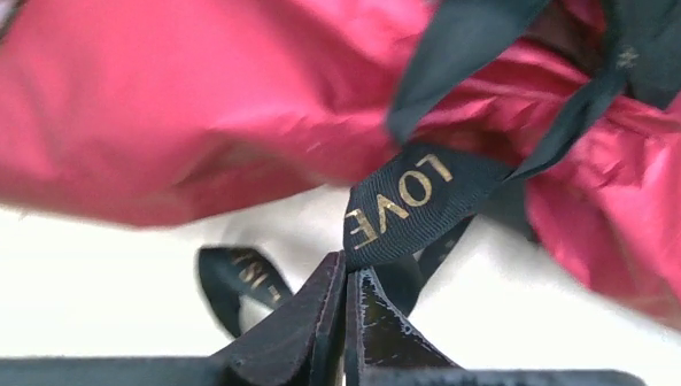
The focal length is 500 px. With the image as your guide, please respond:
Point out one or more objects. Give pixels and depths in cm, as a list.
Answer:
- black ribbon (402, 202): 14.2 cm

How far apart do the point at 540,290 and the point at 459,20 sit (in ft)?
0.465

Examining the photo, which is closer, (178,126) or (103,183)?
(178,126)

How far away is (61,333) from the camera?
0.947ft

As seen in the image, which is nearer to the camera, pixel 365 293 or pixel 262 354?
pixel 262 354

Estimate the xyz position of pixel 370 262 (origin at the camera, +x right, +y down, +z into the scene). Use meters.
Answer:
(0.008, 0.018, 0.132)

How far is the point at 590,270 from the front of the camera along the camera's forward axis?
7.26 inches

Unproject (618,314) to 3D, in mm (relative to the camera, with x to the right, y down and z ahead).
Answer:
(125, 55, 215)

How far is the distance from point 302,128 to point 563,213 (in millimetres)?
104

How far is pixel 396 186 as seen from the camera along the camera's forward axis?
0.471 ft

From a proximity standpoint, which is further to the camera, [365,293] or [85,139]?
[85,139]

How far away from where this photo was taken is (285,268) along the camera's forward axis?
256mm

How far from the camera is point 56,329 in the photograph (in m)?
0.290

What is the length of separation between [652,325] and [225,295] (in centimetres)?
19.9

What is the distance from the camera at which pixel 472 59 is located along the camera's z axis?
133 mm

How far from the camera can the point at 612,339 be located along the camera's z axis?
0.215 meters

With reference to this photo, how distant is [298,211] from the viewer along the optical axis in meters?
0.257

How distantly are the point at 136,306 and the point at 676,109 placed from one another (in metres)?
0.276
